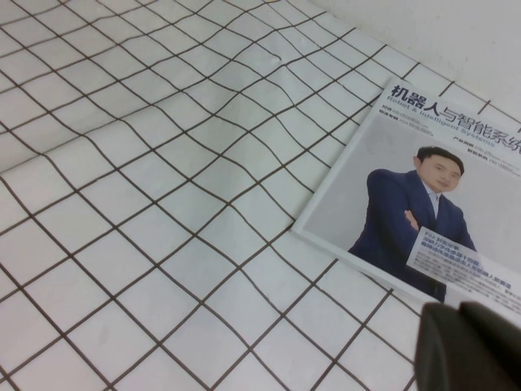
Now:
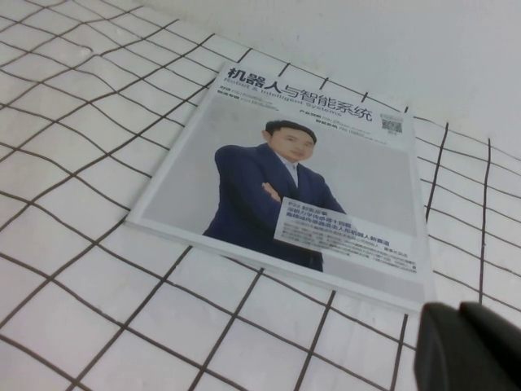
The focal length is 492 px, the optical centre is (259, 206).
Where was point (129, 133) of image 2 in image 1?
[300, 147]
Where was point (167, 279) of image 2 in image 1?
[316, 284]
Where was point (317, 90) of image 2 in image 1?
[475, 115]
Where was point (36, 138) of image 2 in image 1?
[234, 146]
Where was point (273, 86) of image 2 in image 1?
[433, 108]
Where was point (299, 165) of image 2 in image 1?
[441, 196]
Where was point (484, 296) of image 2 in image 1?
out of view
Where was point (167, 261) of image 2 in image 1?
[317, 268]
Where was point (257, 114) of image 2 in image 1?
[412, 138]
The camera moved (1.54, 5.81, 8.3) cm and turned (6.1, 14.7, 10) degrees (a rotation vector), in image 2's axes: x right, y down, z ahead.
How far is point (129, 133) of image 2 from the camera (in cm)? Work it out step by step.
In image 1: (300, 147)
Lens distortion: small
Without the rotation = (300, 147) rotated by (-6.1, -14.7, -10) degrees = (167, 204)
Shift in y = 204 - 133 = 71 px
Pixels from centre = 204 - 206 = -2 px
Depth = (focal length · move down - pixels from centre · move ahead) / shift = (492 · 5.81 - (-2) · 8.3) / 71 = (2858.52 - (-16.6)) / 71 = 2875.12 / 71 = 40.5 cm
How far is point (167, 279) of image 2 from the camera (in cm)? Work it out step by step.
In image 1: (316, 284)
Lens distortion: small
Without the rotation = (316, 284) rotated by (-6.1, -14.7, -10) degrees = (207, 339)
Shift in y = 339 - 279 = 60 px
Pixels from centre = 339 - 206 = 133 px
Depth = (focal length · move down - pixels from centre · move ahead) / shift = (492 · 5.81 - 133 · 8.3) / 60 = (2858.52 - 1103.9) / 60 = 1754.62 / 60 = 29.2 cm
